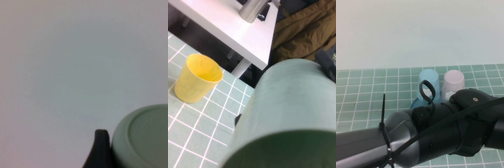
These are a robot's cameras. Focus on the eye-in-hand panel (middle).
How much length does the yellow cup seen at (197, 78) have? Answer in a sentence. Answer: The physical length of the yellow cup seen at (197, 78) comes to roughly 10.2cm.
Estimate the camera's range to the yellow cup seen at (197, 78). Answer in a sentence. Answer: Measured from the camera, the yellow cup seen at (197, 78) is 39.2cm away.
